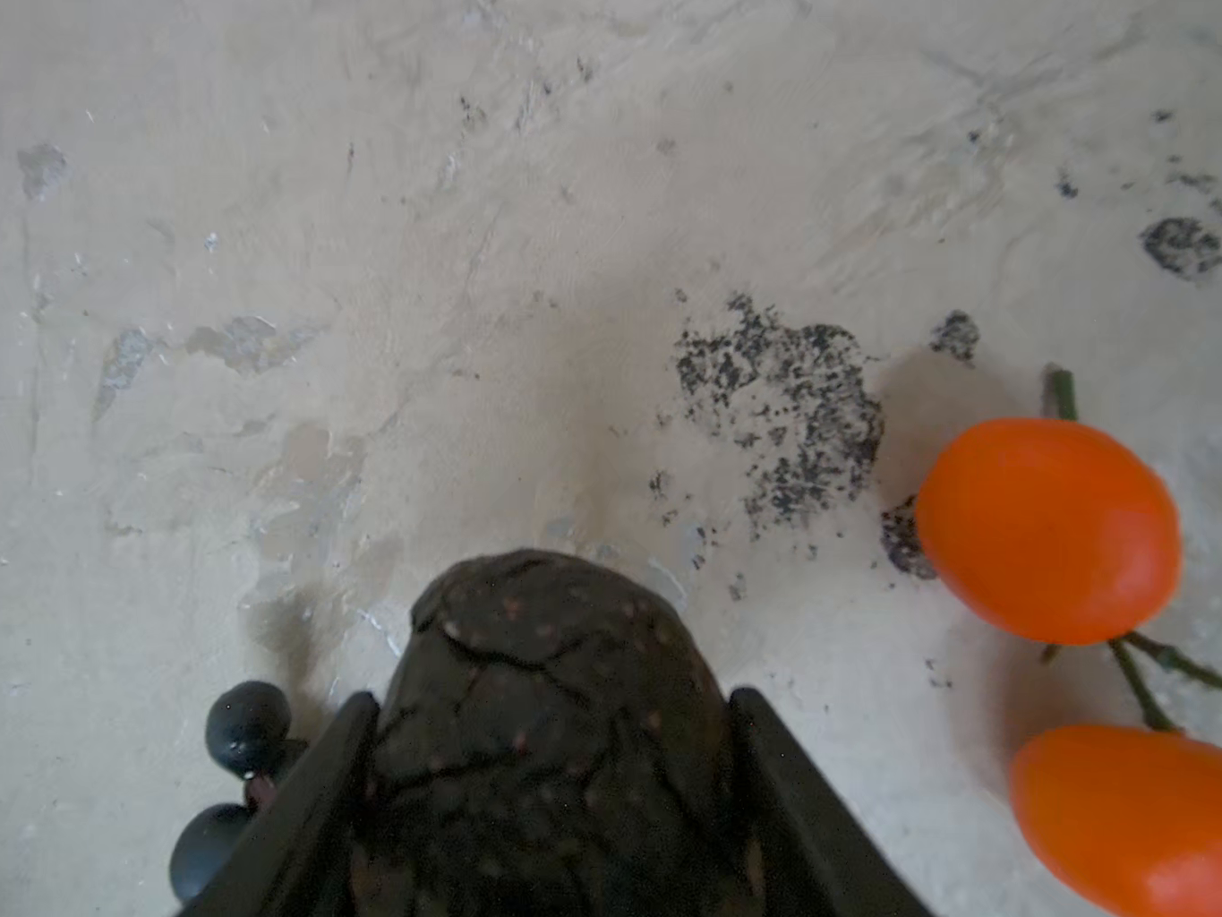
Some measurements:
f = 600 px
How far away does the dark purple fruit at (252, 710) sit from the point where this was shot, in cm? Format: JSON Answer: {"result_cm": 13.9}
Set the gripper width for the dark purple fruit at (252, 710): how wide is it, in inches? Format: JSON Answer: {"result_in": 0.7}
